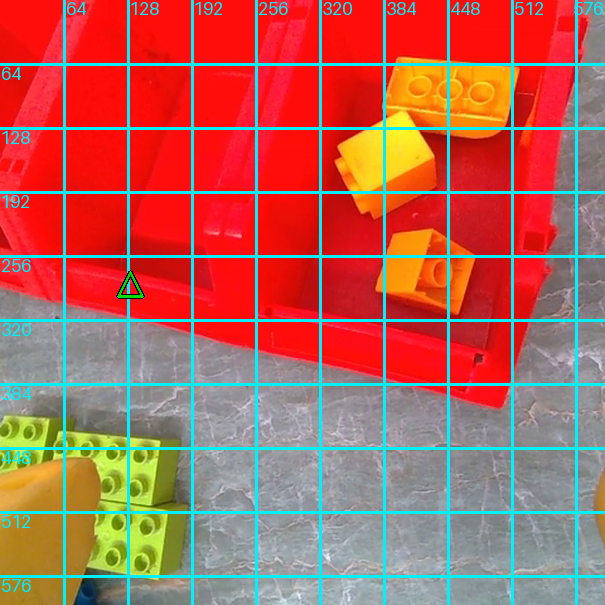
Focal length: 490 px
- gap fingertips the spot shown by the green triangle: 7.4 in
